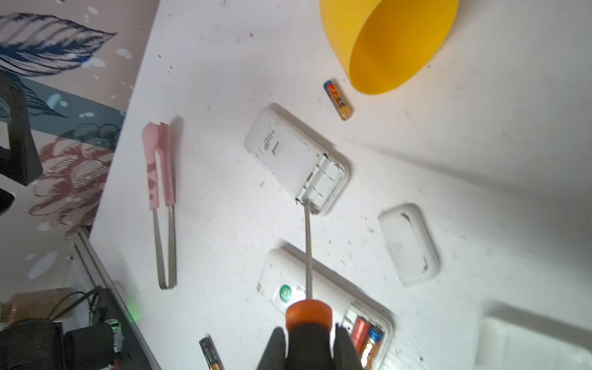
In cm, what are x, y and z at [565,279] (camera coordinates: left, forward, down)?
(-15.9, 13.7, 5.2)

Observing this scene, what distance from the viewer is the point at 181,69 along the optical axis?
0.444m

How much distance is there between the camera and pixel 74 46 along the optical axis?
52.2cm

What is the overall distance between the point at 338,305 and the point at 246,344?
0.134m

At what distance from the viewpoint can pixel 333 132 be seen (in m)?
0.248

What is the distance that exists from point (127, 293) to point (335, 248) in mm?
405

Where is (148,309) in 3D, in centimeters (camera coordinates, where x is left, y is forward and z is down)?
(22.5, 39.5, 18.0)

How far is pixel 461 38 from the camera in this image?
0.192 metres

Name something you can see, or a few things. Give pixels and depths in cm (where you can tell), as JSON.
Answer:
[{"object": "white cover", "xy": [409, 245], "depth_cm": 18.2}, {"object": "loose battery", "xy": [338, 100], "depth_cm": 24.0}, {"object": "tipped yellow goblet", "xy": [391, 33]}, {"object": "screwdriver", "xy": [307, 262]}]

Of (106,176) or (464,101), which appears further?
(106,176)

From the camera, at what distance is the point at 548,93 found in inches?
6.13

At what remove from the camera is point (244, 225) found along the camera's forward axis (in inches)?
11.82

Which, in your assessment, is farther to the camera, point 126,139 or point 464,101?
point 126,139

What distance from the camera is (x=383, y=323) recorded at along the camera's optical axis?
0.610 ft

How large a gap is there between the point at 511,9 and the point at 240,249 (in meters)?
0.313

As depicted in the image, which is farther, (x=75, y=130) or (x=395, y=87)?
(x=75, y=130)

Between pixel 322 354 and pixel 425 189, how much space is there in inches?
6.12

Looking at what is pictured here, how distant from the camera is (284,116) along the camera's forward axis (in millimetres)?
289
